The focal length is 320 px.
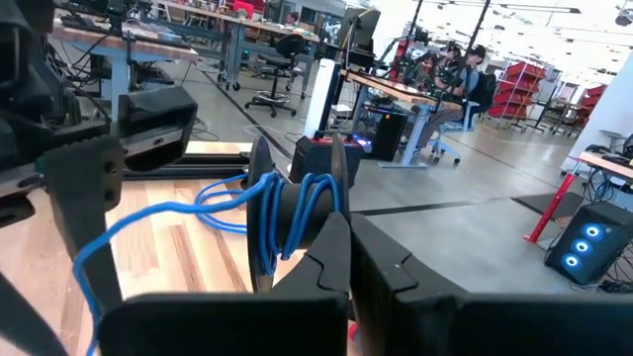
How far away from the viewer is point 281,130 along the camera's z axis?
139.91 inches

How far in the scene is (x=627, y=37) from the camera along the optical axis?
462.9 cm

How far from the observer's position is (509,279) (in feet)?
6.42

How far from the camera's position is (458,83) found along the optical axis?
10.851 feet

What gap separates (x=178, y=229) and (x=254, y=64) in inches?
195.78

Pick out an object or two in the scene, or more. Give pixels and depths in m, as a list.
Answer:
- black spool [287,213]: 0.125 m

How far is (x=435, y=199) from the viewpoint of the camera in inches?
111.03

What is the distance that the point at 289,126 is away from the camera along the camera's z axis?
3.77 m

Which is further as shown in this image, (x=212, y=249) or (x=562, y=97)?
(x=562, y=97)

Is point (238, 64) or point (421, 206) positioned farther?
point (238, 64)

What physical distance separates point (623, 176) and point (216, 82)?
464.6 cm

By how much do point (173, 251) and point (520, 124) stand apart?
667.1 cm

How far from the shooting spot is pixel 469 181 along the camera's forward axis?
346.5 cm

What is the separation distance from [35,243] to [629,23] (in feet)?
22.35

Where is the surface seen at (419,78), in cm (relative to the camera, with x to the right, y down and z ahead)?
(113.9, -104.7, 344.6)

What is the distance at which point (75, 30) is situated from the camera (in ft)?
5.14

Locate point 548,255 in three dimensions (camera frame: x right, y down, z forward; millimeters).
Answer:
(1651, 572, 2224)

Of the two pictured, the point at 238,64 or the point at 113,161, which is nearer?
the point at 113,161
